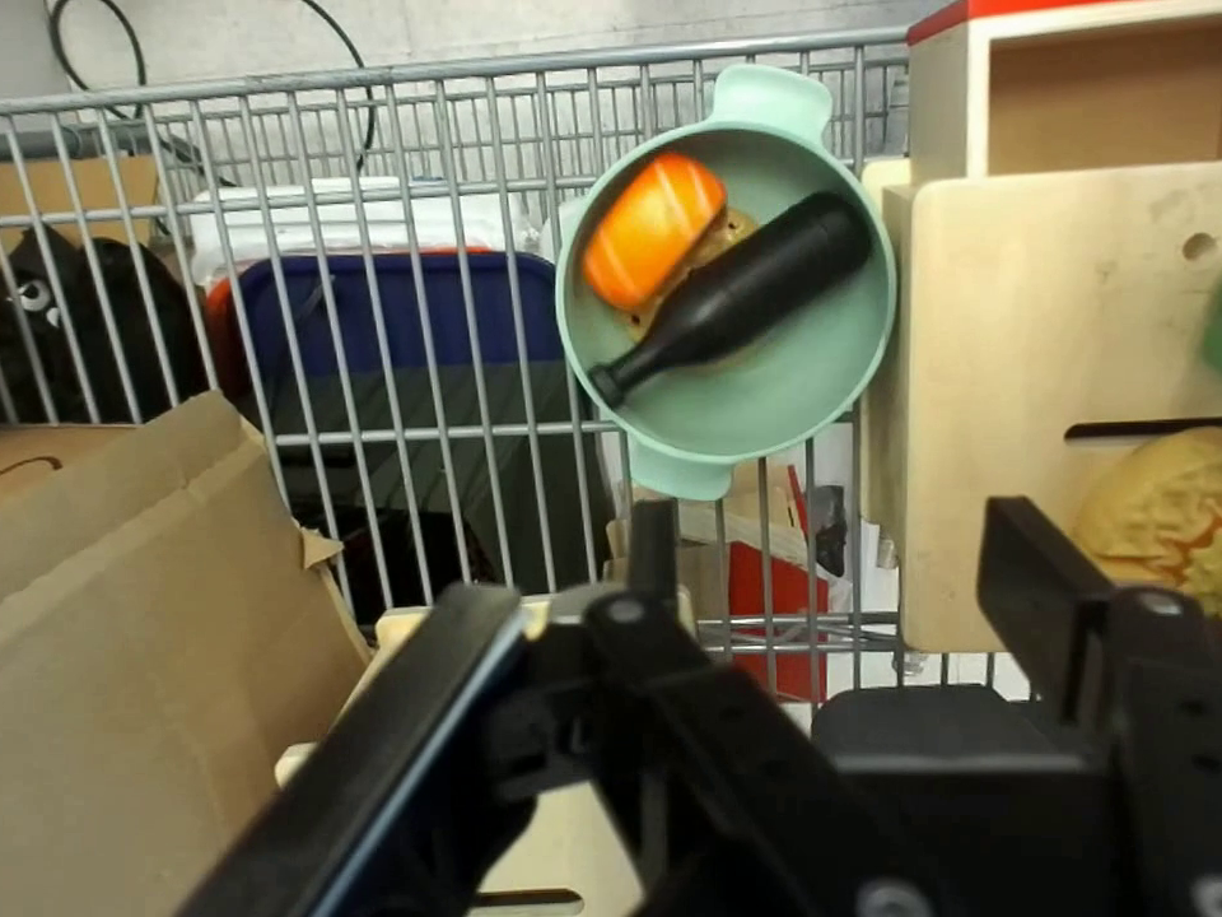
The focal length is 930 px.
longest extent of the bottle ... 111 millimeters
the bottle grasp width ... 32 millimeters
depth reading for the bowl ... 356 millimeters
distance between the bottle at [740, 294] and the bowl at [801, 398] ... 52 millimeters
